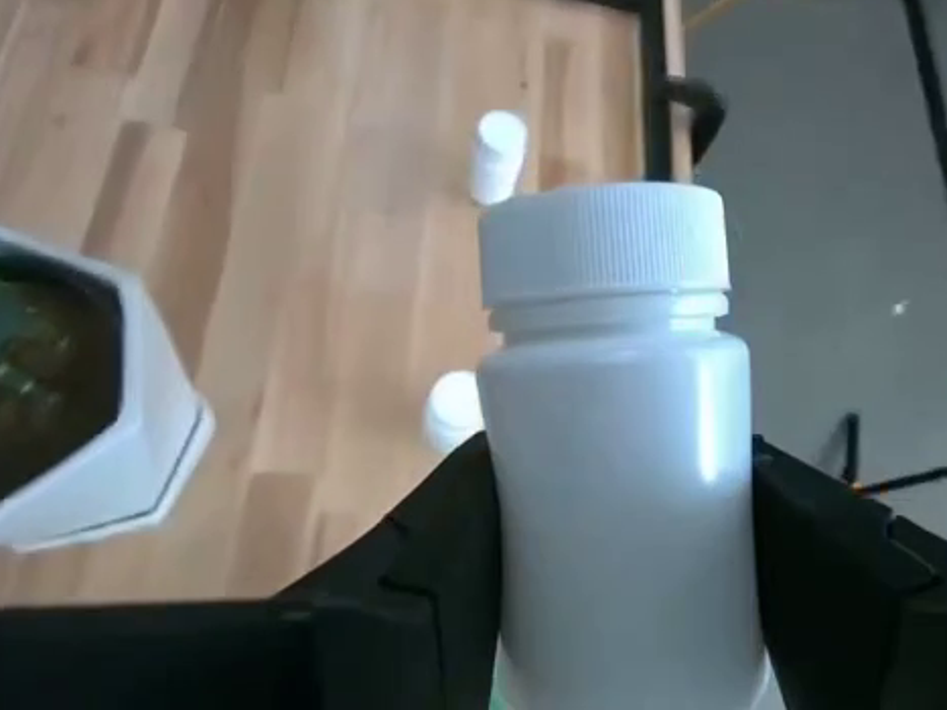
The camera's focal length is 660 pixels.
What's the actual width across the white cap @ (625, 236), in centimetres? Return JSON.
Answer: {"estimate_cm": 1.2}
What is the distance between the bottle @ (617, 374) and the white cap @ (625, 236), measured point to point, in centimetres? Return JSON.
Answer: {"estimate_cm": 1.6}
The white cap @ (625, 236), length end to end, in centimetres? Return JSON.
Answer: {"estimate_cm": 3.1}
